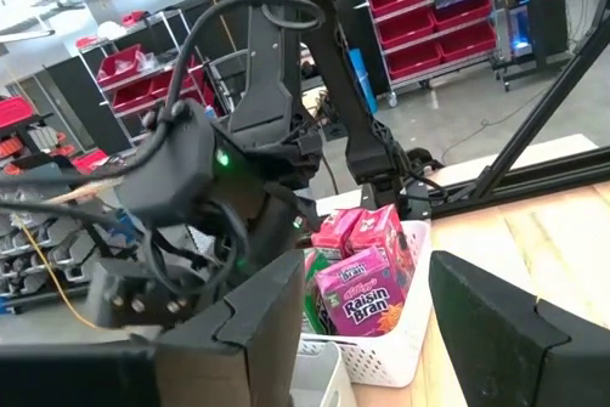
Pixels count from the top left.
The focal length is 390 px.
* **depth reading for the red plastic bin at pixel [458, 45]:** 4.38 meters
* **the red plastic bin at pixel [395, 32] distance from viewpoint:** 4.32 meters
